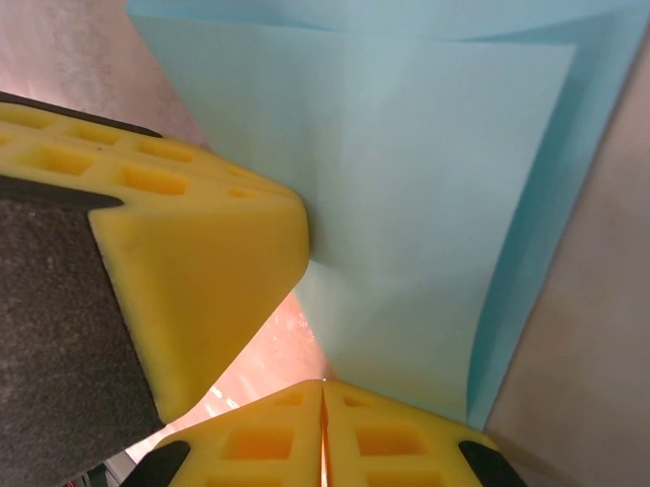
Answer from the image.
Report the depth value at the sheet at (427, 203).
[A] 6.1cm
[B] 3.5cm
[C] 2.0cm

A

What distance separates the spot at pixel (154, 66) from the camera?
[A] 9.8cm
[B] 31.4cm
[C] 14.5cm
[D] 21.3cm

A

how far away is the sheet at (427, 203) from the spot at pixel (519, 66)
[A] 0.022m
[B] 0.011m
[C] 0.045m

A

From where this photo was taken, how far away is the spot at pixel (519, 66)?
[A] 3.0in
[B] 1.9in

B

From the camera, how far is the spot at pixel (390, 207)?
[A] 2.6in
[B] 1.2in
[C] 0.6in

A

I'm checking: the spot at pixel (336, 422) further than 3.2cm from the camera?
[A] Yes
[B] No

A

